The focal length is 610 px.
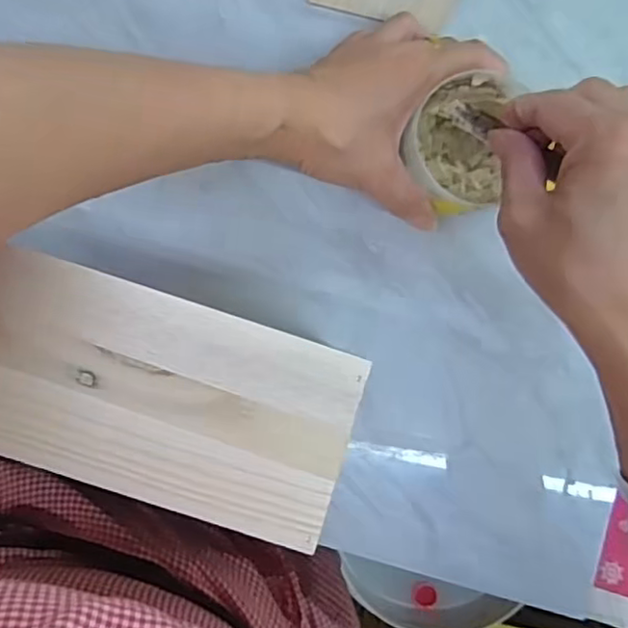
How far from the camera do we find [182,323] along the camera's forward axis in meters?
0.26

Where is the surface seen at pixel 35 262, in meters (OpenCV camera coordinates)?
(-0.120, -0.022, 0.251)

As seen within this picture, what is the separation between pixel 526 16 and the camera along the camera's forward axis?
41.3 cm

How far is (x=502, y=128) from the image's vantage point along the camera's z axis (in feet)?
1.08

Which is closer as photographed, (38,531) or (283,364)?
(283,364)

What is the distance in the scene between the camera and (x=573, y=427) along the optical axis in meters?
0.42

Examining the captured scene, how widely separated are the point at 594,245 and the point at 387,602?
0.60 m

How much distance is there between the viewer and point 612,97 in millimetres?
300

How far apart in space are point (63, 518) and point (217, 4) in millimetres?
341

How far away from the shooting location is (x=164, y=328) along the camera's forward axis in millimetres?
263

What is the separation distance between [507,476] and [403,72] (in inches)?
10.17

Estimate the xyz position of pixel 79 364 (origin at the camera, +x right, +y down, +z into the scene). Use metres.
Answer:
(-0.103, 0.022, 0.259)

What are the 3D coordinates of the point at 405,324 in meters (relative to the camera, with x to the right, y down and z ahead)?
(0.056, 0.005, 0.403)

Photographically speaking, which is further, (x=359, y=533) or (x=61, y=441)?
(x=359, y=533)

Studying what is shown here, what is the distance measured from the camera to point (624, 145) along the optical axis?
261 mm

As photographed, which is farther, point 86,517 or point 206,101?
point 86,517

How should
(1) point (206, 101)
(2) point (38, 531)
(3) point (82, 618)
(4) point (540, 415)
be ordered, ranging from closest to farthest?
(3) point (82, 618)
(1) point (206, 101)
(2) point (38, 531)
(4) point (540, 415)

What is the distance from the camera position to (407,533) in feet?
1.33

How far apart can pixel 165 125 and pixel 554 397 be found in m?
0.30

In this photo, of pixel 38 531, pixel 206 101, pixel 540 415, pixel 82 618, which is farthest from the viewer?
pixel 540 415

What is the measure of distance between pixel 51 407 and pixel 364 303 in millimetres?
207

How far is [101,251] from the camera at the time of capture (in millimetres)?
366

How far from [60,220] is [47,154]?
6.39 inches
